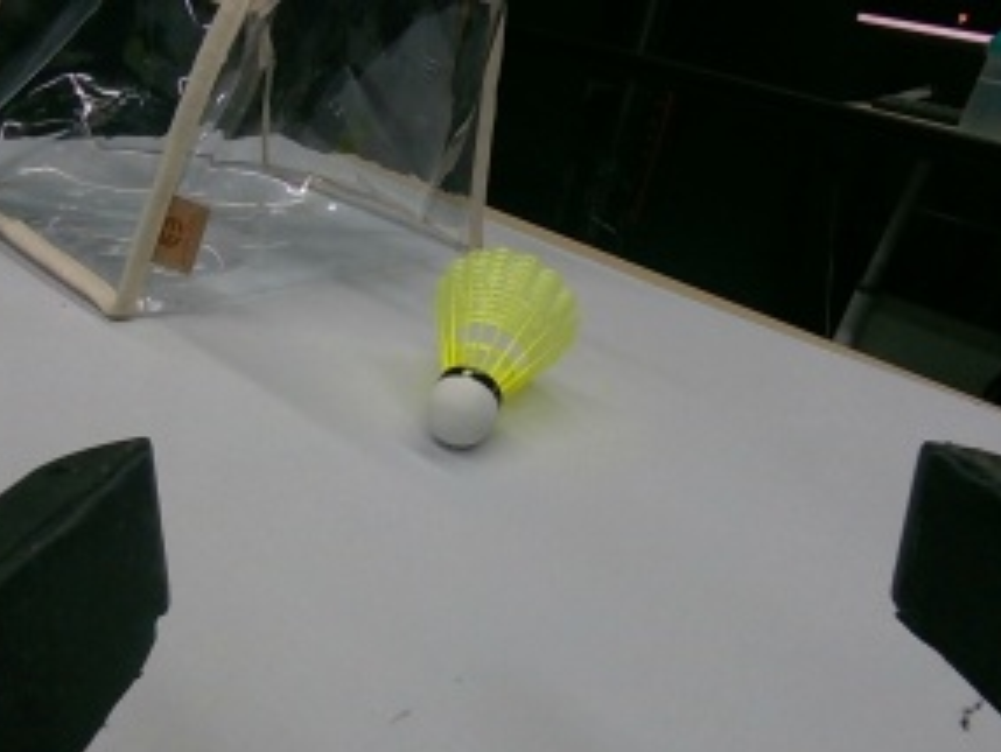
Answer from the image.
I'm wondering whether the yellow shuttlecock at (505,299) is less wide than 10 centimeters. yes
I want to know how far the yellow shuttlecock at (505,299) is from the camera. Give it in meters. Roughly 0.308 meters from the viewpoint.
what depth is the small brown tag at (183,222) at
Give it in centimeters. Looks like 33.5 centimeters.
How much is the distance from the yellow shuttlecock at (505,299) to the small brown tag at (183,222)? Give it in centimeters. It's about 14.8 centimeters.
